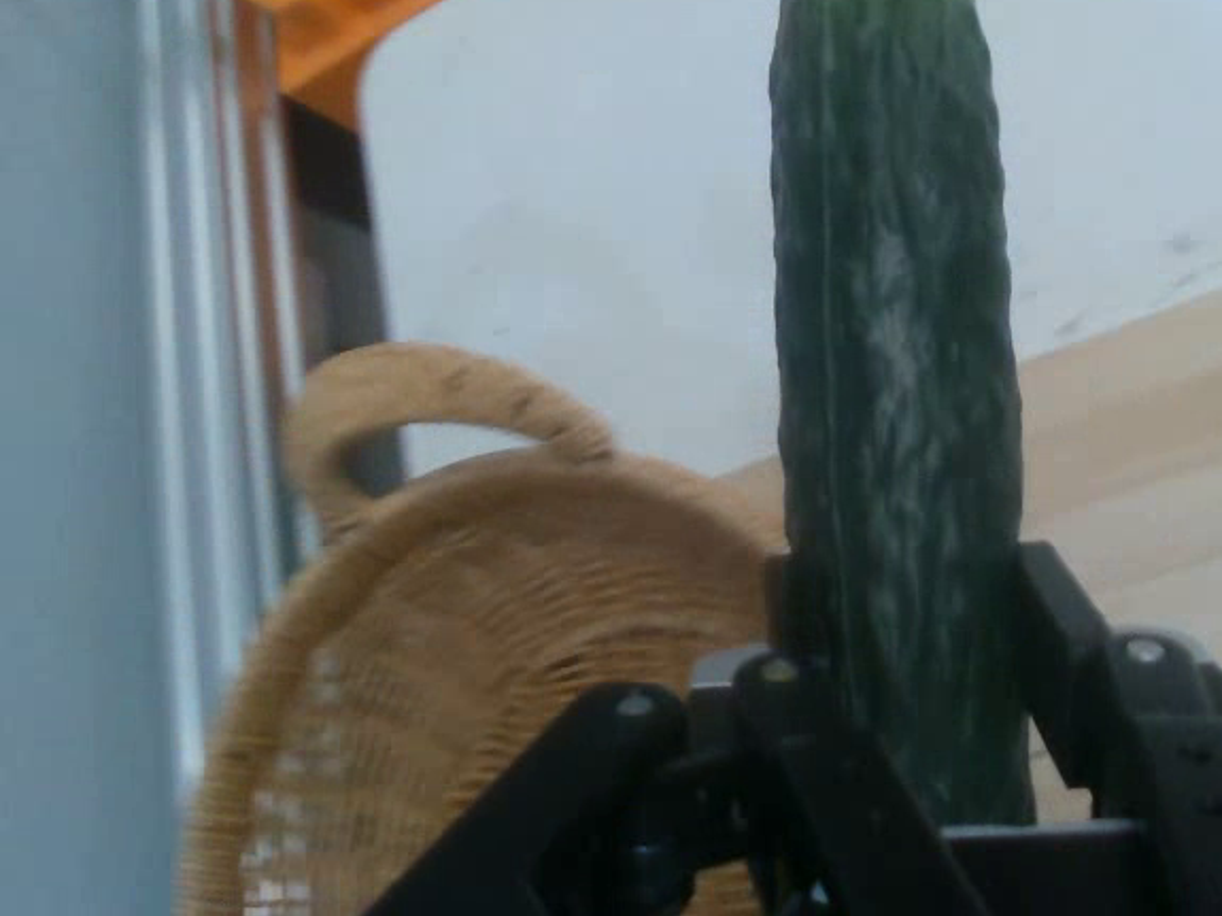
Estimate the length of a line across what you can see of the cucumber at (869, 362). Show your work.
Real size ≈ 3.1 cm
Opposite edges: (778, 366), (1012, 358)
Size in pixels = sqrt((1012 - 778)^2 + (366 - 358)^2) = 234 px
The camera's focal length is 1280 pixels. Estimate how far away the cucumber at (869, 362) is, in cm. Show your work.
Distance = focal length * real size / size in pixels = 1280 * 3.1 / 234 = 17.0 cm
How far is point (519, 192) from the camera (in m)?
0.492
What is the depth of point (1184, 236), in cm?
35.9
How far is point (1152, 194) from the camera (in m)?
0.367
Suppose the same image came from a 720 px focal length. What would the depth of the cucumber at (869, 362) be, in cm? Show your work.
Distance = focal length * real size / size in pixels = 720 * 3.1 / 234 = 9.5 cm
